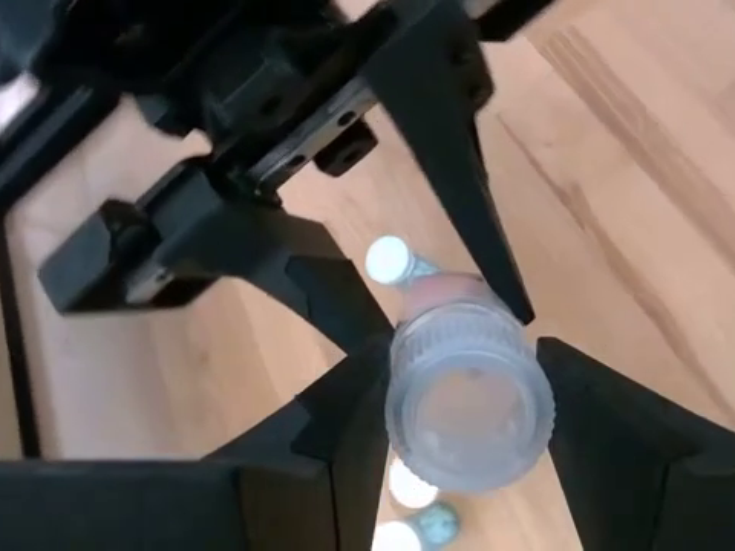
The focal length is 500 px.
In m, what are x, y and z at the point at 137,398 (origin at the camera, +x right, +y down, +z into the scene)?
(-0.191, 0.103, 0.432)

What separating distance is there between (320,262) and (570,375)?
3.30 inches

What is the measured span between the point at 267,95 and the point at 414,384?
0.08 m

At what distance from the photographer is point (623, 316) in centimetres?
25.7

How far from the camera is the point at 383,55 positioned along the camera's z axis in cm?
11.6

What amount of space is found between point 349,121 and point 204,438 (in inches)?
12.32

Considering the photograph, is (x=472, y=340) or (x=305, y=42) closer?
(x=472, y=340)

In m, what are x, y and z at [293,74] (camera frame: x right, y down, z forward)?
(-0.018, -0.051, 0.127)

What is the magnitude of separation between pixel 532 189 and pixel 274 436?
27.1 centimetres

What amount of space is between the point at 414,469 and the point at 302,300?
6.5 centimetres

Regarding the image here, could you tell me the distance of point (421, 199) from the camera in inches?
13.28

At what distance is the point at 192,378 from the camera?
40.6 centimetres

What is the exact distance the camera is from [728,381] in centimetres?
22.6

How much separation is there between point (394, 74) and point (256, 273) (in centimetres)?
6.4

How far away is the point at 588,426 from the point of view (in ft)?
0.25

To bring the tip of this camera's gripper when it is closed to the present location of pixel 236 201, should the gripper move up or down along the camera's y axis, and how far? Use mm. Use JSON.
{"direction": "up", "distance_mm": 41}

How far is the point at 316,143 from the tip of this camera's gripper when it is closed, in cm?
8.2

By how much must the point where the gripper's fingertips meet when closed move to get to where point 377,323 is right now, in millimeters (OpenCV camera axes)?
(-18, -6, 34)

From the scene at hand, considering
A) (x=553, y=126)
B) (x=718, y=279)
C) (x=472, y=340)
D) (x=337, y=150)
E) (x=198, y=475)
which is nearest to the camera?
(x=198, y=475)

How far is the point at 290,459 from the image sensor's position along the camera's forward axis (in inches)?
2.34

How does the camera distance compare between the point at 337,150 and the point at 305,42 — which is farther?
the point at 337,150

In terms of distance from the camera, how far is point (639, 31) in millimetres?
287

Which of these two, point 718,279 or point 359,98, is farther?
point 718,279

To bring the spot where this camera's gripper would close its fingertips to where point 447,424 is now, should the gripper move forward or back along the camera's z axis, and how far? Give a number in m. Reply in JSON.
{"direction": "back", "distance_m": 0.023}

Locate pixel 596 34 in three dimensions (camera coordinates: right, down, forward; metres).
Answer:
(0.145, -0.153, 0.300)

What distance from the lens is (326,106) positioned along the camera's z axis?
5.69 inches

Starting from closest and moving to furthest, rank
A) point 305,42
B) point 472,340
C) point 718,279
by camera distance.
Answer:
point 472,340 < point 305,42 < point 718,279
